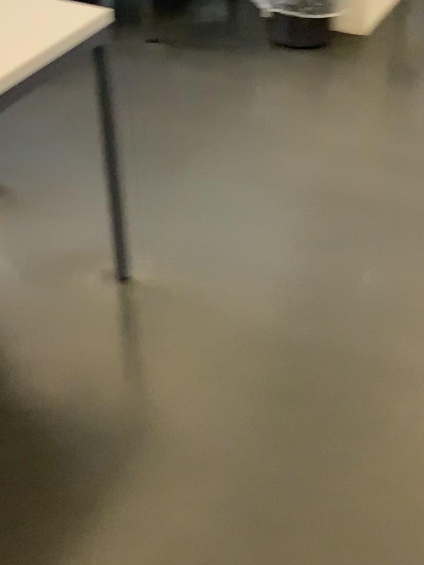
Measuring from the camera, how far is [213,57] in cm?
342

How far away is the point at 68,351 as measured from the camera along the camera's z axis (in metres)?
2.06

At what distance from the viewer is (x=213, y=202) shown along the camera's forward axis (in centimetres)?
258

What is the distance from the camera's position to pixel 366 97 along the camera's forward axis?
3.13 m

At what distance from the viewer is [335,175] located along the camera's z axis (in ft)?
8.87

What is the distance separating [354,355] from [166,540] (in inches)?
26.8

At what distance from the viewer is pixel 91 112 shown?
10.1 feet

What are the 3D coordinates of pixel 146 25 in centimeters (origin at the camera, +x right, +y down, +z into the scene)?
(-29, -112, 369)

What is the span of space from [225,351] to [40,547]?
66 cm

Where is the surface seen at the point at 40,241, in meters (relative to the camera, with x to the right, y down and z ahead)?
(-0.49, -0.12, 2.42)

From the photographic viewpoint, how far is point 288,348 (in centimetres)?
207

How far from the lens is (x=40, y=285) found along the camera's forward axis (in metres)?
2.27

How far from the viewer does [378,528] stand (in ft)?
5.43

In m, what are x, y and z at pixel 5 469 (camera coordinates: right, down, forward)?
(-0.43, 0.39, 1.77)

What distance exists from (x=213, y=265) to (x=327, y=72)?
1317mm
